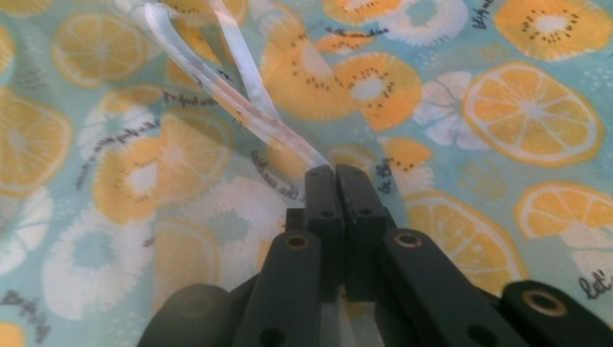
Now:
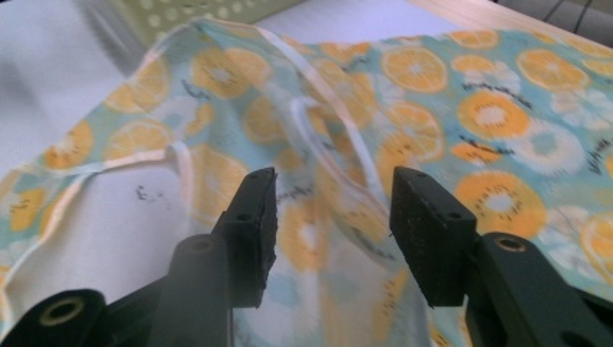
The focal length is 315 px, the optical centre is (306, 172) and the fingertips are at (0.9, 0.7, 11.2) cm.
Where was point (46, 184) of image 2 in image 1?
out of view
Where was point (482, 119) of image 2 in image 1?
[351, 4]
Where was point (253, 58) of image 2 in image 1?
out of view
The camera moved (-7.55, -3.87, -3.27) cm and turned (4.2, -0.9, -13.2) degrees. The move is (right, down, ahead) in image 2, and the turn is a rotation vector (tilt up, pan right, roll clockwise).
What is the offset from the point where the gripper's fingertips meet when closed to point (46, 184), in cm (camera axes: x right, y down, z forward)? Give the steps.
In image 1: out of view, so can't triangulate
Depth ≈ 21.1 cm
Right of the camera = (x − centre x) × depth / focal length = (46 − 306) × 21.1 / 315 = -17.4 cm
Down from the camera = (y − centre y) × depth / focal length = (184 − 172) × 21.1 / 315 = 0.8 cm
From the fingertips = (right, down, depth) − fingertips = (-17.4, 0.8, 21.1) − (0.9, 0.7, 11.2) = (-18.3, 0.1, 9.9) cm
Between the fingers? no
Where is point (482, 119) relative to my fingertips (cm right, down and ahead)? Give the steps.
In image 1: (351, 4)
Lens distortion: small
Corrected for the turn = (351, 4) rotated by (-4.2, 0.9, 13.2) degrees = (388, 47)
Shift in x = 388 − 482 = -94 px
Pixels from centre = 388 − 306 = 82 px
Depth = (focal length × move right − pixels from centre × move ahead) / shift = (315 × (-7.55) − 82 × (-3.27)) / (-94) = (-2378.25 − (-268.14)) / (-94) = -2110.11 / (-94) = 22.4 cm
Right of the camera ≈ 12.6 cm
Down from the camera ≈ -3.9 cm
From the fingertips = (right, down, depth) − fingertips = (12.6, -3.9, 22.4) − (0.9, 0.7, 11.2) = (11.7, -4.6, 11.2) cm
Between the fingers? no
